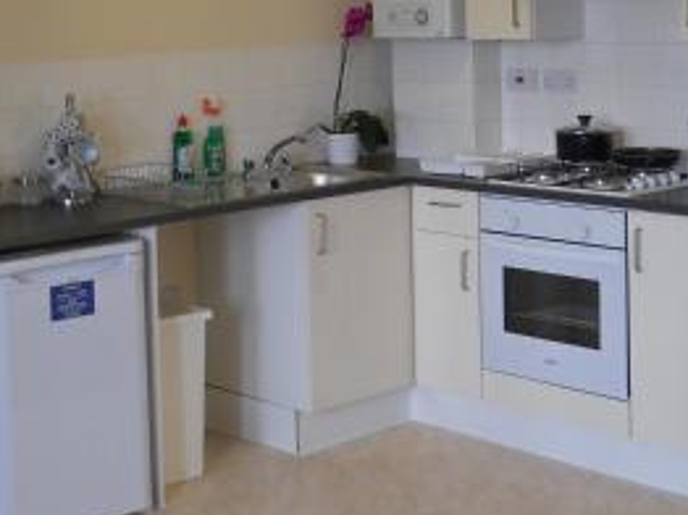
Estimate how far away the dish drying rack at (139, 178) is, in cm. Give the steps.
Endpoints: (97, 180), (170, 172)
True size ≈ 24.7 cm
Size in pixels = √((170 − 97)² + (180 − 172)²) = 73 px
Focal length ≈ 1410 px
Distance = focal length × true size / size in pixels = 1410 × 24.7 / 73 = 477.1 cm
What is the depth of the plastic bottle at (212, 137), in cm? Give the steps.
Endpoints: (214, 98), (213, 178)
True size ≈ 28.3 cm
Size in pixels = √((214 − 213)² + (178 − 98)²) = 80 px
Distance = focal length × true size / size in pixels = 1410 × 28.3 / 80 = 498.8 cm
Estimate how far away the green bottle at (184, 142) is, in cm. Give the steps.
Endpoints: (183, 112), (182, 181)
True size ≈ 23.6 cm
Size in pixels = √((183 − 182)² + (181 − 112)²) = 69 px
Distance = focal length × true size / size in pixels = 1410 × 23.6 / 69 = 482.3 cm
